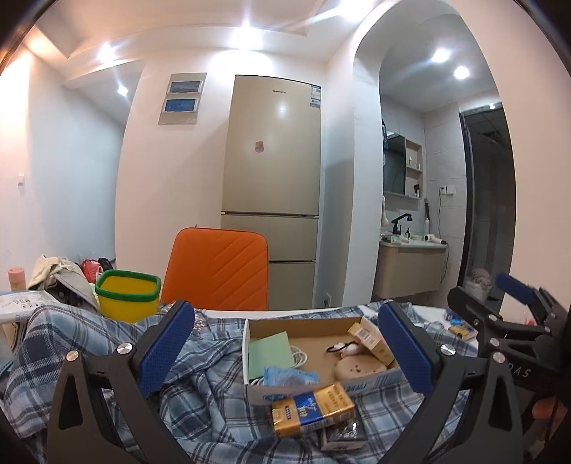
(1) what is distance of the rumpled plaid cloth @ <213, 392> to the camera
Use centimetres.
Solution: approximately 21.9 cm
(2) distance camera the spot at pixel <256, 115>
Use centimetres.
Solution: approximately 105.2 cm
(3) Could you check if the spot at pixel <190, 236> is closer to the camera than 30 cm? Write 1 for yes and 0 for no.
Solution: 0
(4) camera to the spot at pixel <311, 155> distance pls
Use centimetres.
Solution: approximately 115.1 cm
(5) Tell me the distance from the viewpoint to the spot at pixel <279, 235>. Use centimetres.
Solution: approximately 115.8 cm
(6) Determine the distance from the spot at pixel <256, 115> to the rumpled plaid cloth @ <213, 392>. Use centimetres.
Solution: approximately 120.2 cm
